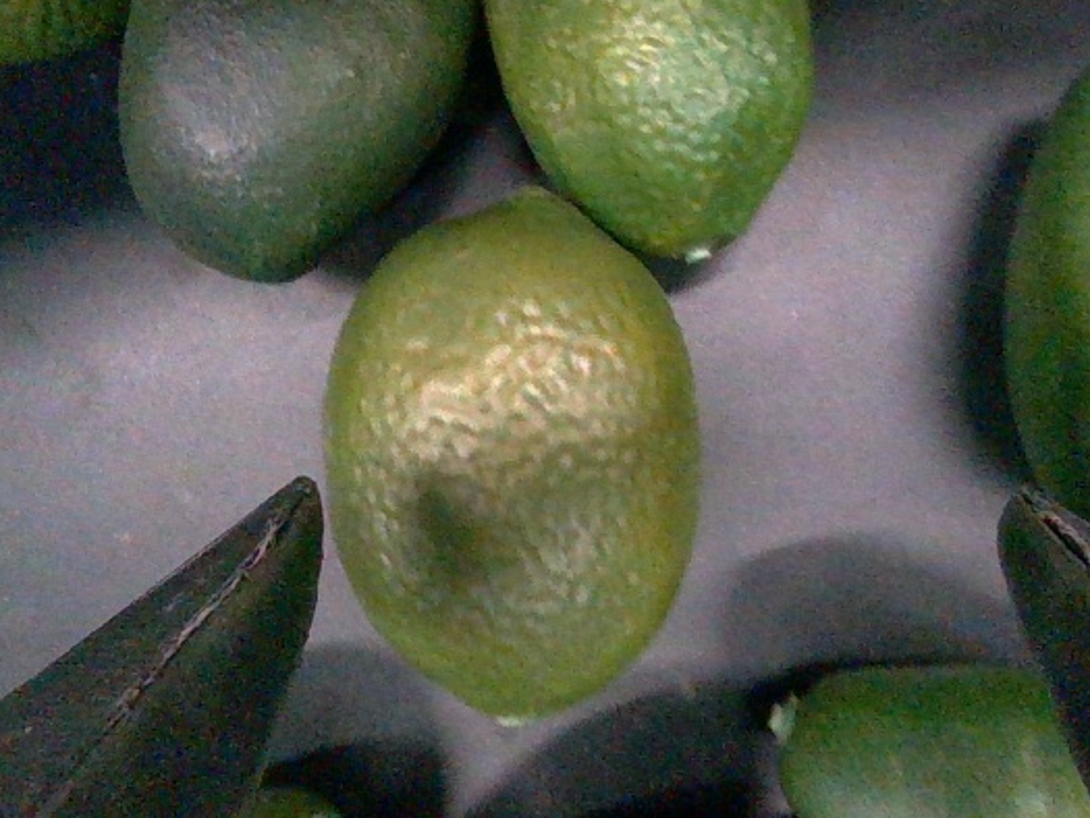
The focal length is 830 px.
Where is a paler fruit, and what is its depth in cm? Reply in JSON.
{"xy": [509, 445], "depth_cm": 12.5}
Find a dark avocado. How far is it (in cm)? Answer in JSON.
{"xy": [291, 50], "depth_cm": 13.2}
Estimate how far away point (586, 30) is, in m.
0.13
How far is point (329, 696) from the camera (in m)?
0.18
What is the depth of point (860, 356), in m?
0.18
